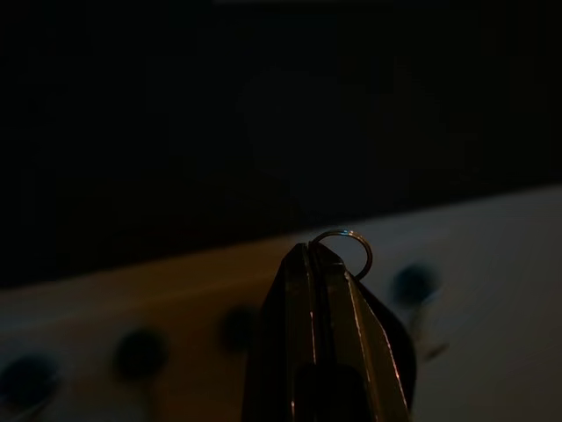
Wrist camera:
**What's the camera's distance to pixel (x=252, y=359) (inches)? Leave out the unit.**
2.9

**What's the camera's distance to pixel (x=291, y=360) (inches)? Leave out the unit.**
2.9

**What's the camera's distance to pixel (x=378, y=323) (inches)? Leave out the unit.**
3.1

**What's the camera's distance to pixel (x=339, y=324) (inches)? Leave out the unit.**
2.9

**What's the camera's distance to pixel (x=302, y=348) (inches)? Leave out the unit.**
2.9

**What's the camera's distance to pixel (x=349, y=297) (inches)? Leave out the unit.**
3.2

